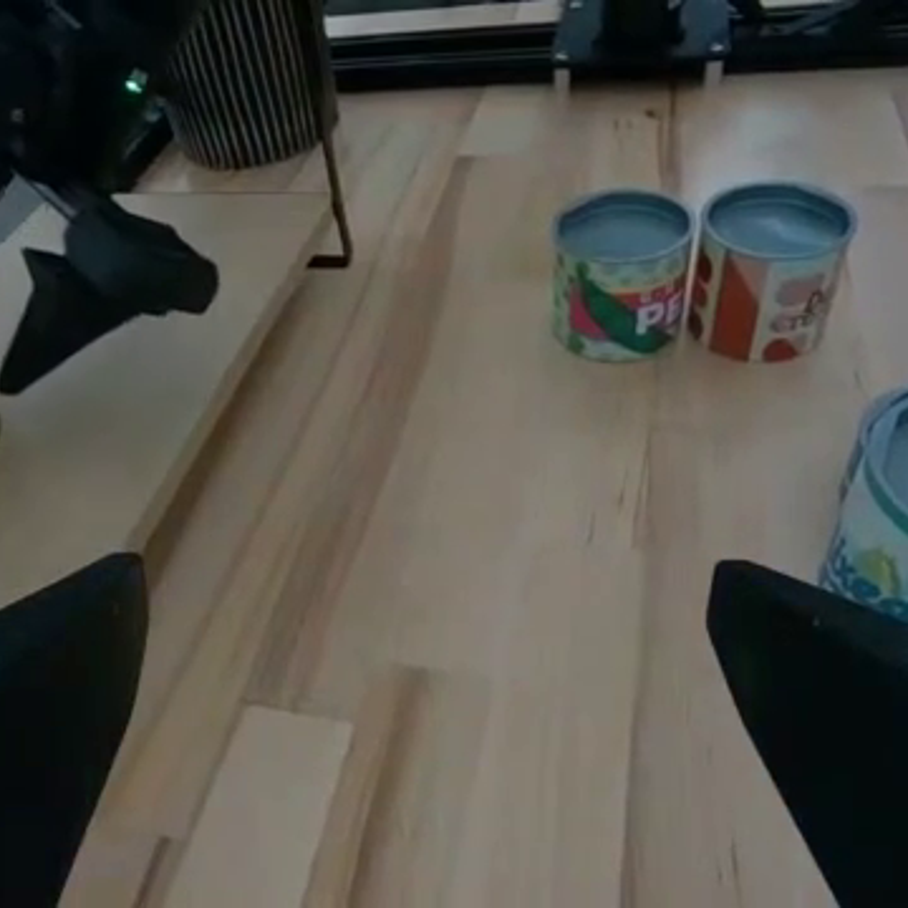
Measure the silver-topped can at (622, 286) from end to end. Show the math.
Physical span ≈ 8.0 cm
Edge pixels: (620, 360), (625, 191)
Span in pixels = √((625 - 620)² + (360 - 191)²) = 169 px
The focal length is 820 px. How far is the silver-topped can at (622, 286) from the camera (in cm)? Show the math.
Distance = focal length × physical span / span in pixels = 820 × 8.0 / 169 = 38.8 cm
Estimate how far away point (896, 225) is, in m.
0.443
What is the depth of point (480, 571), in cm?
32.7
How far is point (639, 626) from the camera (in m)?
0.299
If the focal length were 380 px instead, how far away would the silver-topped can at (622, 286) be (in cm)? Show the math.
Distance = focal length × physical span / span in pixels = 380 × 8.0 / 169 = 18.0 cm
